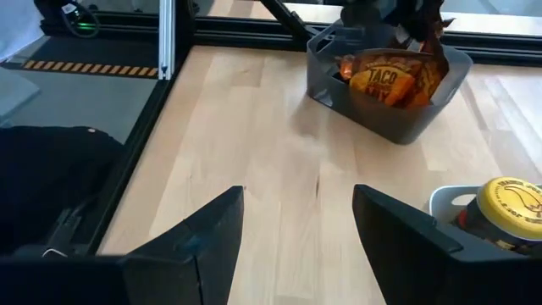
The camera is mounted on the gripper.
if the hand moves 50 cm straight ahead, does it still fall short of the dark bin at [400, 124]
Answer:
nope
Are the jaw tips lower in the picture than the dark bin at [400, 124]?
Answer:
Yep.
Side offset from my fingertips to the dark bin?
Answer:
15.8 cm right.
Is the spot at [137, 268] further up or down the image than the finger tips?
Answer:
Down.
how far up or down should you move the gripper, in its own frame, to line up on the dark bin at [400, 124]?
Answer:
3.6 cm down.
